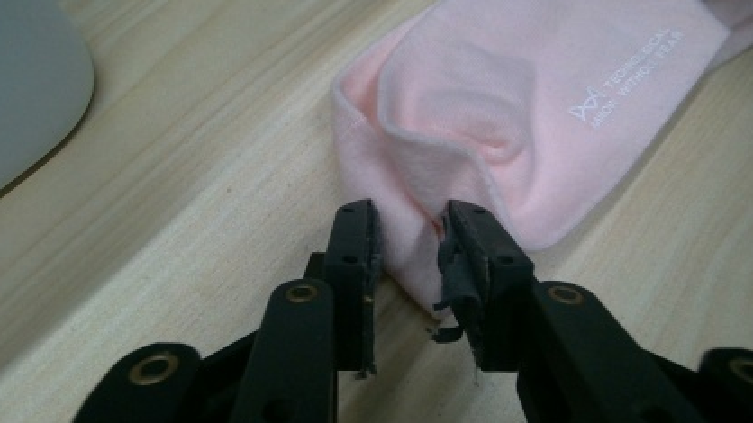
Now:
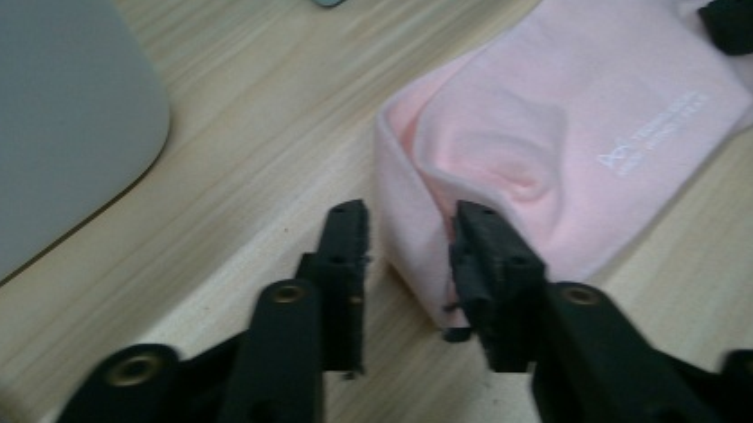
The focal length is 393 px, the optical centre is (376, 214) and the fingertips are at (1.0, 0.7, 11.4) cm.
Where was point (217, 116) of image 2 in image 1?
[148, 71]
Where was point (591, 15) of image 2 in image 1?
out of view
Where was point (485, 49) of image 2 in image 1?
out of view
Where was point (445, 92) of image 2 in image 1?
[405, 48]
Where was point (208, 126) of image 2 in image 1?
[138, 83]
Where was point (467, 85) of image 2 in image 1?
[428, 39]
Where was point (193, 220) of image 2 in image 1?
[128, 184]
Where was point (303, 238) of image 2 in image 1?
[248, 197]
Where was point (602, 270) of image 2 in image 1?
[576, 230]
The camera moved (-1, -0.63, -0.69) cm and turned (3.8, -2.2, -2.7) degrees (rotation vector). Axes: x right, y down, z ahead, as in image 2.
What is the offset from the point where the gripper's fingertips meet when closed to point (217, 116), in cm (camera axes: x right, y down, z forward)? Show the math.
Match in image 1: (148, 71)
Lens distortion: small
With the camera's turn undone = (148, 71) rotated by (-3.8, 2.2, 2.7) degrees = (178, 93)
Parallax in x = 178 - 217 = -39 px
Pixels from centre = 178 - 376 = -198 px
Depth = (focal length * move right - pixels from centre * move ahead) / parallax = (393 * (-1) - (-198) * (-0.69)) / (-39) = (-393 - 136.62) / (-39) = -529.62 / (-39) = 13.6 cm
Right of the camera = (x - centre x) * depth / focal length = (217 - 376) * 13.6 / 393 = -5.5 cm
Down from the camera = (y - centre y) * depth / focal length = (116 - 214) * 13.6 / 393 = -3.4 cm
From the fingertips = (right, down, depth) - fingertips = (-5.5, -3.4, 13.6) - (1.0, 0.7, 11.4) = (-6.5, -4.1, 2.2) cm
Would closing now pinch that exact spot? no
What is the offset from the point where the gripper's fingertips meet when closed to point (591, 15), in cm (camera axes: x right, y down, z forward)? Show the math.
Match in image 1: out of view, so can't triangulate
Depth by eye: about 14.8 cm
Right of the camera = (x - centre x) * depth / focal length = (591 - 376) * 14.8 / 393 = 8.1 cm
Down from the camera = (y - centre y) * depth / focal length = (15 - 214) * 14.8 / 393 = -7.5 cm
From the fingertips = (right, down, depth) - fingertips = (8.1, -7.5, 14.8) - (1.0, 0.7, 11.4) = (7.1, -8.2, 3.4) cm
Would closing now pinch that exact spot? no
